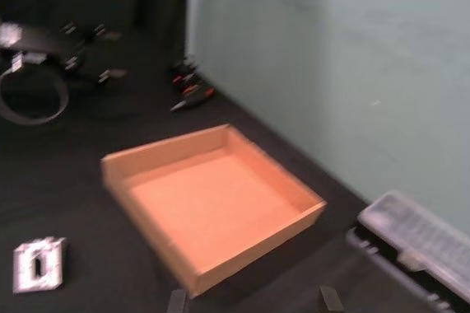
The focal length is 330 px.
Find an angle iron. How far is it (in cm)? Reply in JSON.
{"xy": [41, 263], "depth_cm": 29.9}
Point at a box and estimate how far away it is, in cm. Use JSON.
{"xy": [254, 250], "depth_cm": 35.5}
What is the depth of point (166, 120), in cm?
56.4
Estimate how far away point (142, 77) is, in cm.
66.9
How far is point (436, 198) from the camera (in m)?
0.685
